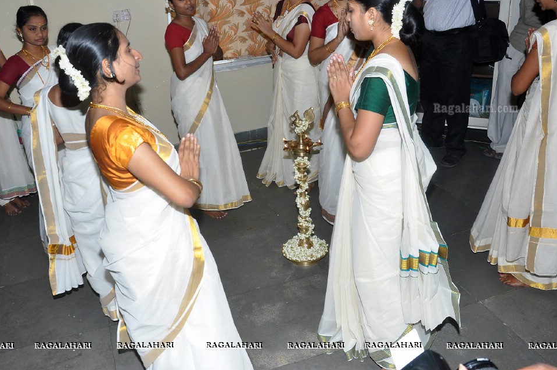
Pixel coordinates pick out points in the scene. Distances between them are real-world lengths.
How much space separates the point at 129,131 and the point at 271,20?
318cm

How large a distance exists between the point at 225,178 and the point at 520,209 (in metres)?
2.00

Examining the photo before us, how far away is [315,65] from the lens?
11.9ft

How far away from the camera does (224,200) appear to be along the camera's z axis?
3.79m

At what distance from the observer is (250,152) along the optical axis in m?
5.01

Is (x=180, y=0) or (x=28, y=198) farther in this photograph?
(x=28, y=198)

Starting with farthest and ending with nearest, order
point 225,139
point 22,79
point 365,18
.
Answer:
point 225,139
point 22,79
point 365,18

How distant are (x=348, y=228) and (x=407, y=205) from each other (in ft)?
0.97

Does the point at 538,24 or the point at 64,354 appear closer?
the point at 64,354

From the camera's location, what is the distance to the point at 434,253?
6.70ft

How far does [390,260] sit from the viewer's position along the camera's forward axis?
81.4 inches

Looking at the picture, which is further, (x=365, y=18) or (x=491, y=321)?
(x=491, y=321)

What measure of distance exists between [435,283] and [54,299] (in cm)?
215

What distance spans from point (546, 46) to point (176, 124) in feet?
11.1

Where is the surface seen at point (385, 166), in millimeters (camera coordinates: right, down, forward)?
(423, -73, 1978)

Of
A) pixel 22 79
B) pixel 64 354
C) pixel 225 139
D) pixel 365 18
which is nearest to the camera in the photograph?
pixel 365 18

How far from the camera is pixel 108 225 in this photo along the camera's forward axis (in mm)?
1789

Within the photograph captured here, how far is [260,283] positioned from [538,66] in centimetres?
188

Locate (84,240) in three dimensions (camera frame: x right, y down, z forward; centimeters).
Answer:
(-104, 30, 264)

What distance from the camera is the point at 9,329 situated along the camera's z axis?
8.79ft

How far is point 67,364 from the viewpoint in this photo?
2.40 metres

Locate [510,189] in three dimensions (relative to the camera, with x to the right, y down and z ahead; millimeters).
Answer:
(1268, 27, 2750)

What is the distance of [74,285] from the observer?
2.85 m
